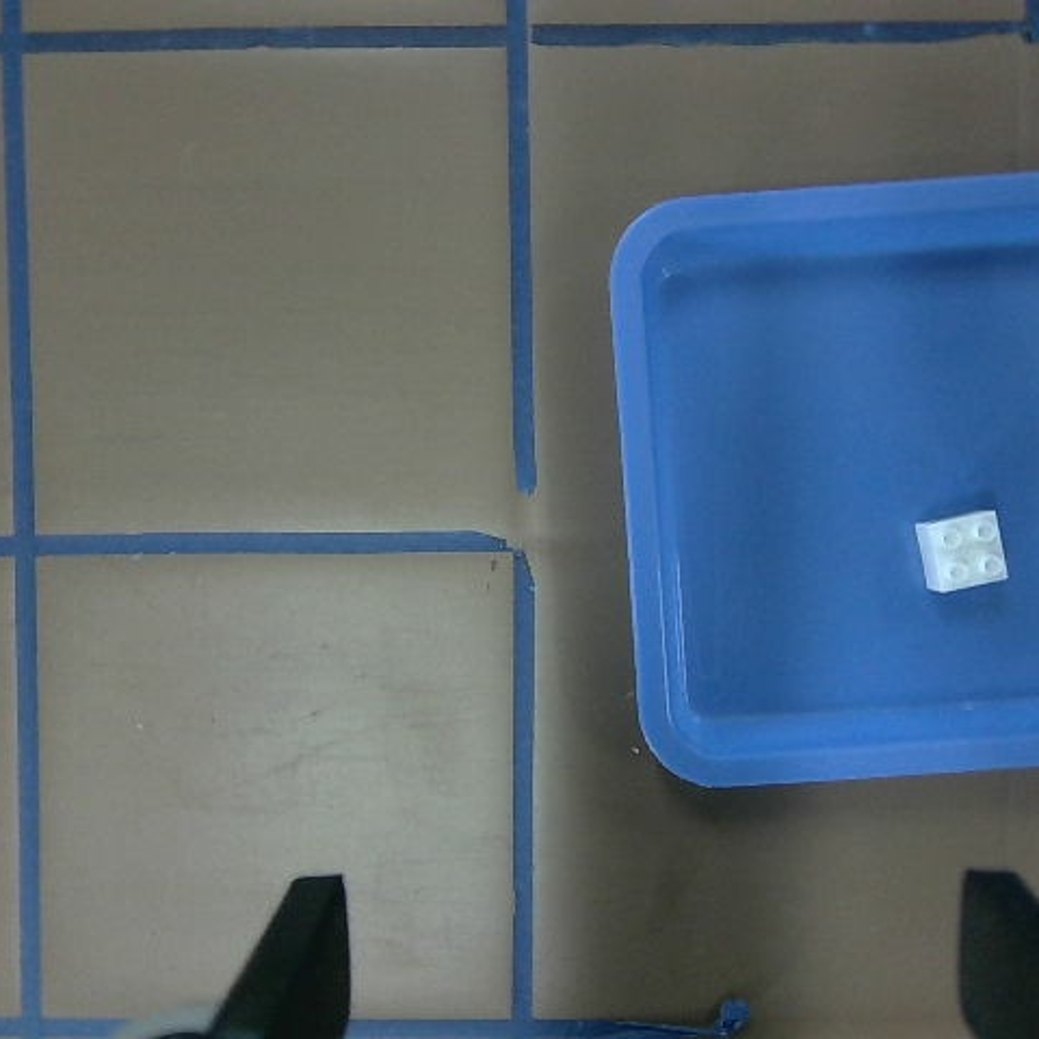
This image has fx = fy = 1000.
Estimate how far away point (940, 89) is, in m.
0.48
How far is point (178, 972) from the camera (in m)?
0.49
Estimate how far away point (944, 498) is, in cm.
48.2
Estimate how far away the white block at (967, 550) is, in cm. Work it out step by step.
Actual size ~ 3.5 cm
Edges: (923, 559), (1000, 544)
Size in the image = sqrt((1000 - 923)**2 + (559 - 544)**2) = 78 px
Distance = focal length * actual size / size in the image = 1000 * 3.5 / 78 = 44.9 cm
